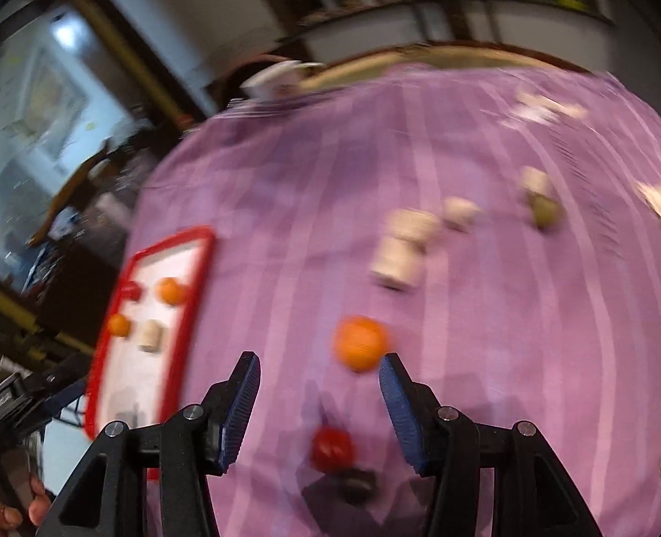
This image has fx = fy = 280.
depth at the purple cloth seen at (481, 358): 153 millimeters
the greenish fruit seen at (545, 210)/the red fruit seen at (332, 449) closer to camera: The red fruit
camera range to the surface at (397, 400): 87 millimeters
nearer the camera, the orange seen at (360, 343) or the surface at (358, 124): The orange seen at (360, 343)
direct distance the red fruit seen at (332, 449)–the purple cloth seen at (481, 358): 108 millimeters
the surface at (152, 76) z distance from camera: 1147 millimeters
the surface at (152, 76) ↔ the greenish fruit seen at (545, 210) distance: 1952 millimeters
